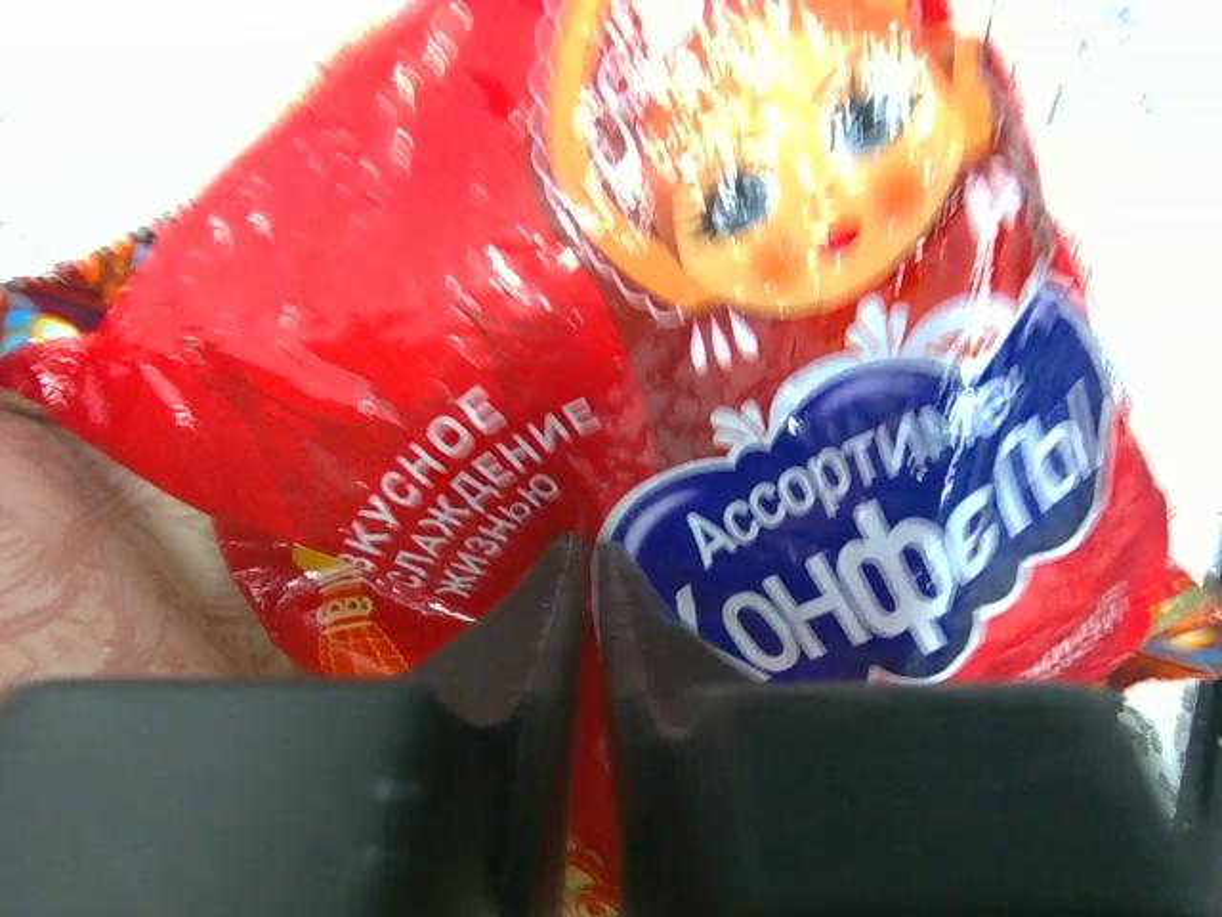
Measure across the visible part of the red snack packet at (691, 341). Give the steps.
Physical size ≈ 19.7 cm
Endpoints: (42, 341), (1093, 341)
Size in pixels = 1093 - 42 = 1051 px
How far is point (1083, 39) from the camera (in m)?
0.17
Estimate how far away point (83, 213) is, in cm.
18.1
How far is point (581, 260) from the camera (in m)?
0.12
